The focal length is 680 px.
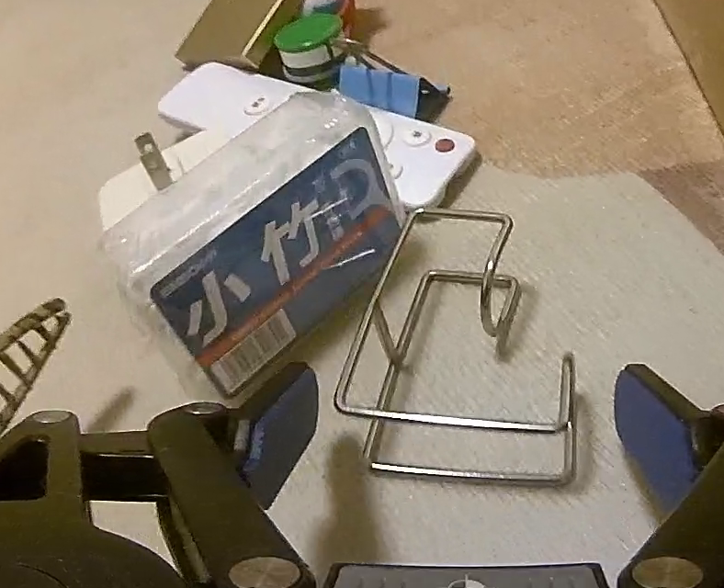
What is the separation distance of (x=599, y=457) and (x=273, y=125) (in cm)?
12.6

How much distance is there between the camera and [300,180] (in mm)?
179

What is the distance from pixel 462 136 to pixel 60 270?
0.564ft

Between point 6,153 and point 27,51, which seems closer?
point 6,153

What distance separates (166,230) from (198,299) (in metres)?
0.02

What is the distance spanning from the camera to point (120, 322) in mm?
238

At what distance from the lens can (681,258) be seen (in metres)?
0.19

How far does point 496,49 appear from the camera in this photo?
29.0 centimetres

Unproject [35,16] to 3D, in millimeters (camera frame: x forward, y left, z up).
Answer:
(514, 293, 228)

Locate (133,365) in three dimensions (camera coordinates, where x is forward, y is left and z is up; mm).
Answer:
(222, 77, -25)

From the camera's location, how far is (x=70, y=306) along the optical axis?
25.1 cm

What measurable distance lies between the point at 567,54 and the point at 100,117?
24.3 centimetres

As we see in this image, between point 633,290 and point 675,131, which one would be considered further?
point 675,131

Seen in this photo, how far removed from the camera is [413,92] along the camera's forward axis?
256 mm

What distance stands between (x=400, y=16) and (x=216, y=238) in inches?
8.43

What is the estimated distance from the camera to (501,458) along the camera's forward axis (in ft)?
0.55

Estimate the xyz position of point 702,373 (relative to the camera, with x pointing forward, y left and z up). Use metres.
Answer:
(0.166, -0.090, -0.023)

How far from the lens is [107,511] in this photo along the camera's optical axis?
0.17m

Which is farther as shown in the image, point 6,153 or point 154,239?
point 6,153

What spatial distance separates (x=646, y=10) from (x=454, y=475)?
24.1 cm

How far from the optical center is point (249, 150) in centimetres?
18.6

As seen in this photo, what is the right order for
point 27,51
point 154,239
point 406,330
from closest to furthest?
point 154,239
point 406,330
point 27,51

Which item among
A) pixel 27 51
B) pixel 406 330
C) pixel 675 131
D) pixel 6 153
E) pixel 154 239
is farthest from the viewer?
pixel 27 51
